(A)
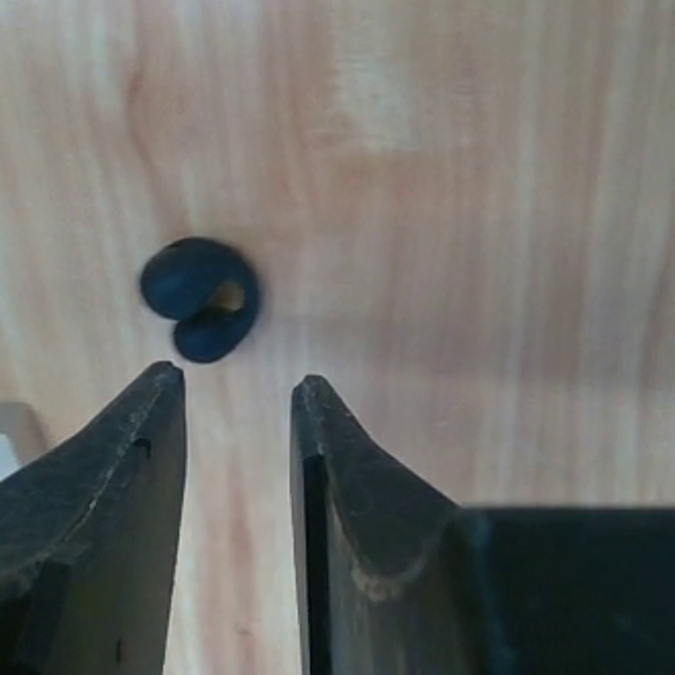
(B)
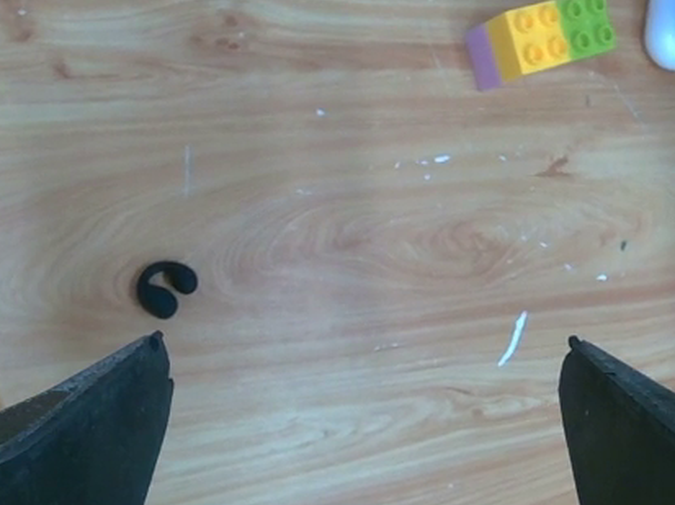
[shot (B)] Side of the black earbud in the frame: left.
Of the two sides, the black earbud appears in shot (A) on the left.
